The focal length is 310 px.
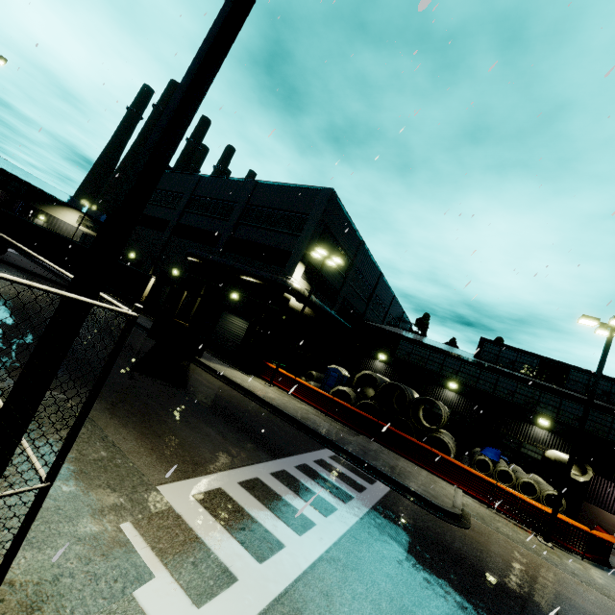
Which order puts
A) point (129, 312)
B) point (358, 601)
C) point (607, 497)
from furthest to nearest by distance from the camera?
point (607, 497) → point (358, 601) → point (129, 312)

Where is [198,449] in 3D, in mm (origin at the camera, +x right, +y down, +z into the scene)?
(-2843, 3695, 8016)

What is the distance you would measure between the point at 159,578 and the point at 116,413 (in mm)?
4984

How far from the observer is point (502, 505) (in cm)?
1416

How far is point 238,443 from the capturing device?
9.52 meters

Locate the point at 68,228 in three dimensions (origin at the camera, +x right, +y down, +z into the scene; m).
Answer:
(-38.51, -12.79, 49.59)

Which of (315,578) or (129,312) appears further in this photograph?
(315,578)

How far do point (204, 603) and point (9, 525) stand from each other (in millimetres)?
2604

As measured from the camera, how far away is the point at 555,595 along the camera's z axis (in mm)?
8789

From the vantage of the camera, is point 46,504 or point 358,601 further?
point 358,601

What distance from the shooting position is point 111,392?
29.9ft

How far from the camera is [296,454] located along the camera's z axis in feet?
35.4

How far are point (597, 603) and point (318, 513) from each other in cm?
977

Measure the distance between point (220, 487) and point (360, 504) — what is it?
453 cm

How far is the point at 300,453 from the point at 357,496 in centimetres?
246

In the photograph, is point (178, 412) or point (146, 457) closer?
point (146, 457)

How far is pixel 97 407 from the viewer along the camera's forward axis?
25.7 feet

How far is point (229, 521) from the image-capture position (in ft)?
19.0

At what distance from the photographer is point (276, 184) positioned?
2645 cm

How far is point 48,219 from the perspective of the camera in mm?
47219

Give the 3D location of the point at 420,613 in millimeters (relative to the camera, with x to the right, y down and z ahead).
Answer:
(2054, 5568, 5594)

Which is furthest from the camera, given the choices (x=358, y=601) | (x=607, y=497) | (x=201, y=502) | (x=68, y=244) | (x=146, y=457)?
(x=68, y=244)

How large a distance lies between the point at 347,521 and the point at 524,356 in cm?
2459
